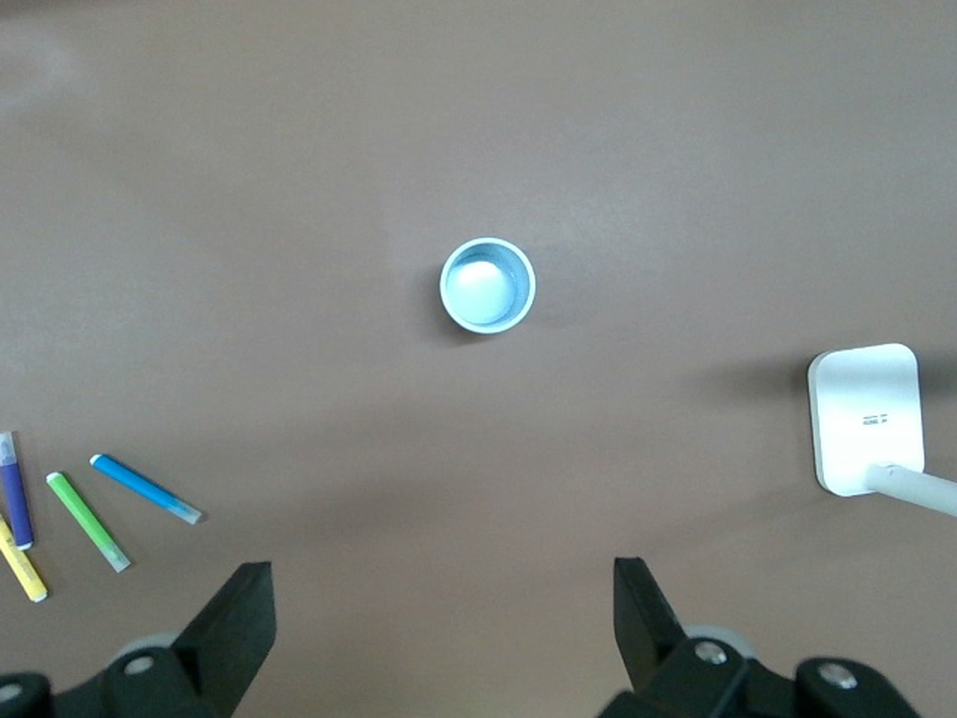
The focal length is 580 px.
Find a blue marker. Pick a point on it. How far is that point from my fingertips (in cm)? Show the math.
Where the fingertips would meet: at (444, 572), depth ~ 16.4 cm
Blue marker: at (100, 462), depth ~ 62.8 cm
Ahead = object depth - fingertip depth = 62.8 - 16.4 = 46.4 cm
Right of the fingertips ~ -40.7 cm
Down from the fingertips ~ 5.2 cm
Total distance = sqrt(ahead**2 + right**2 + down**2) = sqrt(46.4**2 + (-40.7)**2 + 5.2**2) = 61.9 cm
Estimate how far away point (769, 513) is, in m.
0.67
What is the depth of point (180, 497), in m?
0.65
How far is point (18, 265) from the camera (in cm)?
62.0
